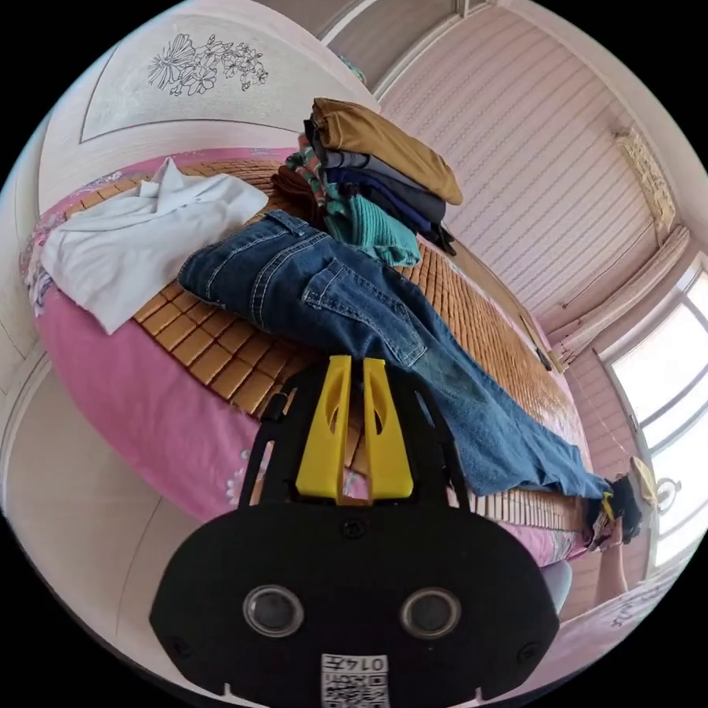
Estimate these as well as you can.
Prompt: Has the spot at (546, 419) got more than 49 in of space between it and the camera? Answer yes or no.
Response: no

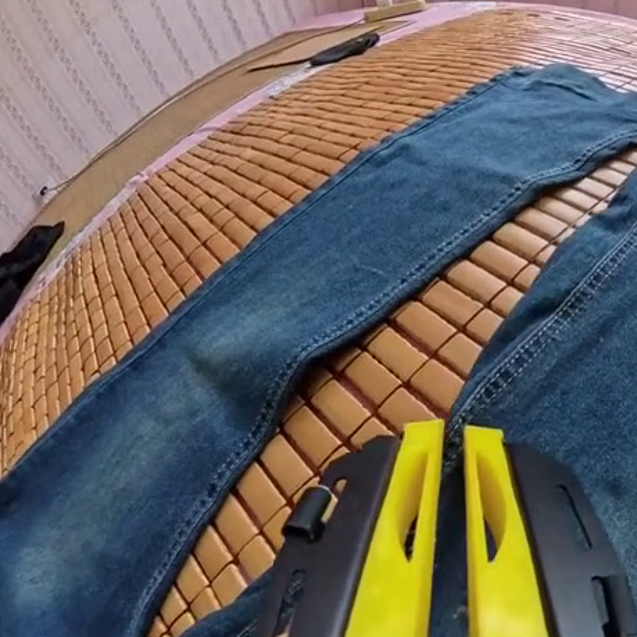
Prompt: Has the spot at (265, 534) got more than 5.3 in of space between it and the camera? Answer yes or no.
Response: yes

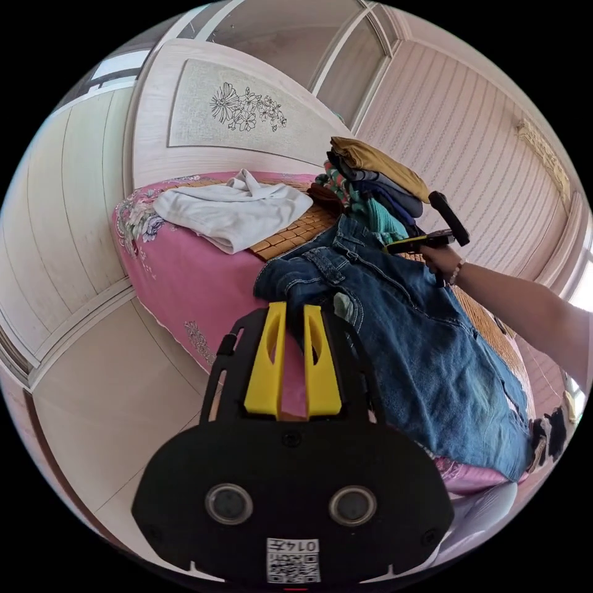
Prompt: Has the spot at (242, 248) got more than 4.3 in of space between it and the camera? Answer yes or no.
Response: yes

